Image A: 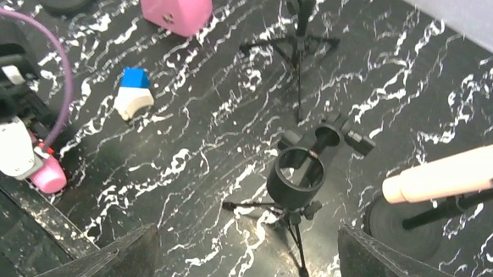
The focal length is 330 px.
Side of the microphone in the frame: right.
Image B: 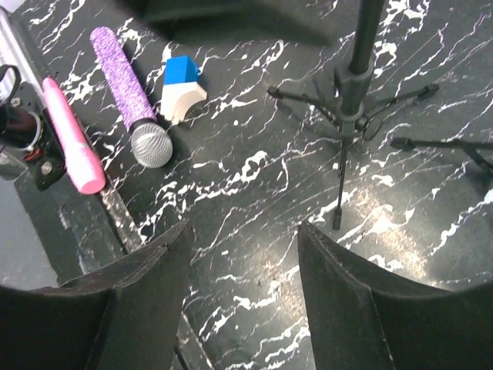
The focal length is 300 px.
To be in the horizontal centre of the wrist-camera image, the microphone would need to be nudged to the right.
